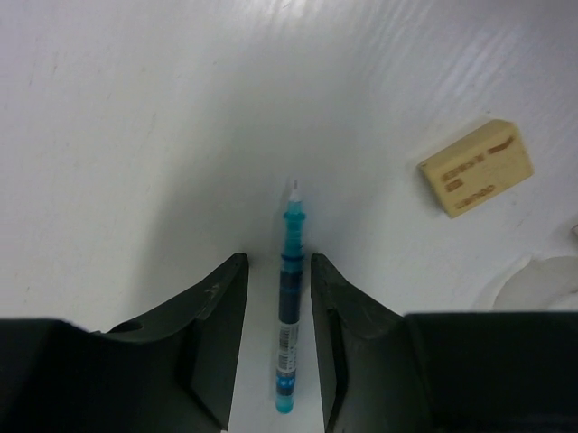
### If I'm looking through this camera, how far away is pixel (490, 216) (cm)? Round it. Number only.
14

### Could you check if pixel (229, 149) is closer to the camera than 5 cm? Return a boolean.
false

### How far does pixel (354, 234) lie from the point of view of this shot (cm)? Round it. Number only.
14

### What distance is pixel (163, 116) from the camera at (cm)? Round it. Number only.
12

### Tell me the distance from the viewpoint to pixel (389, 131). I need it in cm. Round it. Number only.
13

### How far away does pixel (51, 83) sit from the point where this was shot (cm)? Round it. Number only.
12

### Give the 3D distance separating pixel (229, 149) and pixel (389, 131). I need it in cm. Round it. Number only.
6

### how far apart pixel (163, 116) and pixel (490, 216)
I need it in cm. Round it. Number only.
13

